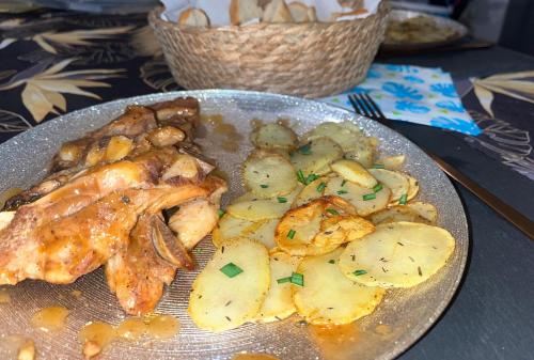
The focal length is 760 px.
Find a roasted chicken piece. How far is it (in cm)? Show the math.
Location: (139, 270)
Opposite edges: (135, 314), (145, 214)
Span in pixels = √((145 − 135)² + (314 − 214)²) = 100 px
Actual span ≈ 5.3 cm
Depth = focal length × actual span / span in pixels = 760 × 5.3 / 100 = 40.3 cm
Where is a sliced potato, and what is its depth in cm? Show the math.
Location: (397, 254)
Opposite edges: (340, 266), (454, 243)
Span in pixels = √((454 − 340)² + (266 − 243)²) = 116 px
Actual span ≈ 6.1 cm
Depth = focal length × actual span / span in pixels = 760 × 6.1 / 116 = 40.0 cm
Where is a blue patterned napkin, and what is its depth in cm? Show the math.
Location: (414, 96)
Opposite edges: (323, 98), (478, 128)
Span in pixels = √((478 − 323)² + (128 − 98)²) = 158 px
Actual span ≈ 13.5 cm
Depth = focal length × actual span / span in pixels = 760 × 13.5 / 158 = 64.9 cm
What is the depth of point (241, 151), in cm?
52.0
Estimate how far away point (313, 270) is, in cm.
39.4
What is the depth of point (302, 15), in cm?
65.9
